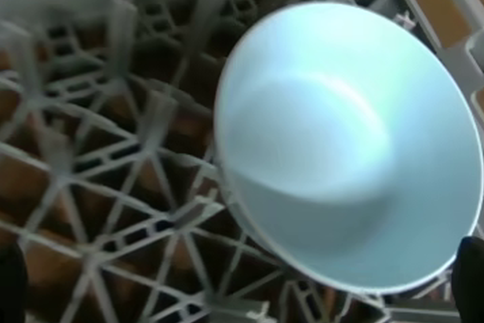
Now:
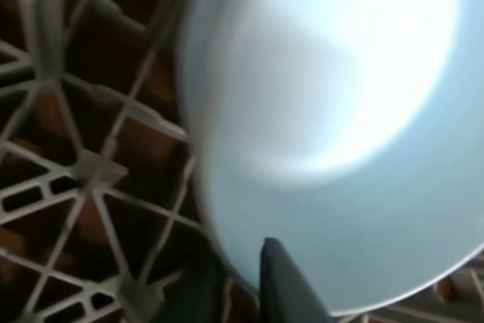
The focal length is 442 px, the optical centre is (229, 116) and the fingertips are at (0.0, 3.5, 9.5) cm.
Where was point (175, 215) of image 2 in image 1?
[242, 244]
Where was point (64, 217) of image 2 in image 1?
[163, 250]
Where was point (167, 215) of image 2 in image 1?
[236, 245]
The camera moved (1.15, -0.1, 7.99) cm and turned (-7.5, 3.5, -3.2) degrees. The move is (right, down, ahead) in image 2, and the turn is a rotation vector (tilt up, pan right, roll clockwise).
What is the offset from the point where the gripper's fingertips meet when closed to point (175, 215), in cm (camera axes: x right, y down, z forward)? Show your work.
In image 1: (242, 244)
Lens distortion: small
Corrected for the turn = (242, 244) rotated by (7.5, -3.5, 3.2) degrees = (210, 183)
Shift in x = 210 − 175 = 35 px
Pixels from centre = 210 − 229 = -19 px
Depth = (focal length × move right − pixels from centre × move ahead) ÷ shift = (442 × 1.15 − (-19) × 7.99) ÷ 35 = (508.3 − (-151.81)) ÷ 35 = 660.11 ÷ 35 = 18.9 cm
Right of the camera = (x − centre x) × depth ÷ focal length = (175 − 229) × 18.9 ÷ 442 = -2.3 cm
Down from the camera = (y − centre y) × depth ÷ focal length = (215 − 116) × 18.9 ÷ 442 = 4.2 cm
From the fingertips = (right, down, depth) − fingertips = (-2.3, 4.2, 18.9) − (0.0, 3.5, 9.5) = (-2.3, 0.7, 9.4) cm
Between the fingers? no
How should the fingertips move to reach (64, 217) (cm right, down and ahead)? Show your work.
In image 1: (163, 250)
Lens distortion: small
Corrected for the turn = (163, 250) rotated by (7.5, -3.5, 3.2) degrees = (132, 186)
Shift in x = 132 − 64 = 68 px
Pixels from centre = 132 − 229 = -97 px
Depth = (focal length × move right − pixels from centre × move ahead) ÷ shift = (442 × 1.15 − (-97) × 7.99) ÷ 68 = (508.3 − (-775.03)) ÷ 68 = 1283.33 ÷ 68 = 18.9 cm
Right of the camera = (x − centre x) × depth ÷ focal length = (64 − 229) × 18.9 ÷ 442 = -7.1 cm
Down from the camera = (y − centre y) × depth ÷ focal length = (217 − 116) × 18.9 ÷ 442 = 4.3 cm
From the fingertips = (right, down, depth) − fingertips = (-7.1, 4.3, 18.9) − (0.0, 3.5, 9.5) = (-7.1, 0.8, 9.4) cm
Between the fingers? no
